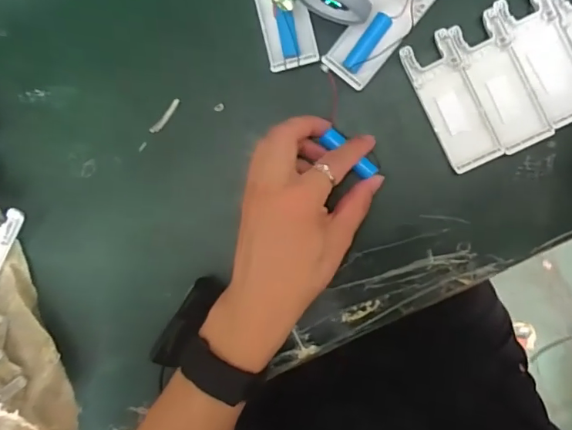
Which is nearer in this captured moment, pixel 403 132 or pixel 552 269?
pixel 403 132

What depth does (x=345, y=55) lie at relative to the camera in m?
0.37

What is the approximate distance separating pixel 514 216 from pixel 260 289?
20.5 cm

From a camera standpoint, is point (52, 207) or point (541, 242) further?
point (52, 207)

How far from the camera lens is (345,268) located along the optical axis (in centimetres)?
39.2

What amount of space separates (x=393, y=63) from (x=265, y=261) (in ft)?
0.59

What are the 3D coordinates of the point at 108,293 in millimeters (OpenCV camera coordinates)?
(-157, 69, 442)

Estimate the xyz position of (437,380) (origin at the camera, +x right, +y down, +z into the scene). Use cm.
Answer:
(12.7, 13.8, 40.5)

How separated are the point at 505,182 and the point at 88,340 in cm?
37.8

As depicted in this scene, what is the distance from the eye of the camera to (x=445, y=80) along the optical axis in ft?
1.19

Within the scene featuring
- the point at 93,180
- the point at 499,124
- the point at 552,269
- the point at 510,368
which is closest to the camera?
the point at 499,124

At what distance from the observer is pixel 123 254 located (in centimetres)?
43.5

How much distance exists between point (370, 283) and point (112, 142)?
0.800ft

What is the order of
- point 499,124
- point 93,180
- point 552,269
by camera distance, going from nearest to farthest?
1. point 499,124
2. point 93,180
3. point 552,269

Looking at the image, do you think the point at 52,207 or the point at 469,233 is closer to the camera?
the point at 469,233

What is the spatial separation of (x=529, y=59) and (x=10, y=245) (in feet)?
1.47

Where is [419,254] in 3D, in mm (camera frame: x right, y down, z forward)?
(108, 31, 385)

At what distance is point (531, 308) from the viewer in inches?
45.28

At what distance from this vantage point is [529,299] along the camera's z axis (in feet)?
3.75

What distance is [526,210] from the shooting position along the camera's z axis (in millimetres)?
367

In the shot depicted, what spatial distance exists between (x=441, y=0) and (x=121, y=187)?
0.30 m

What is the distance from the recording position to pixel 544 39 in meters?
0.35

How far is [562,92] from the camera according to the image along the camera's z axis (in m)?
0.35
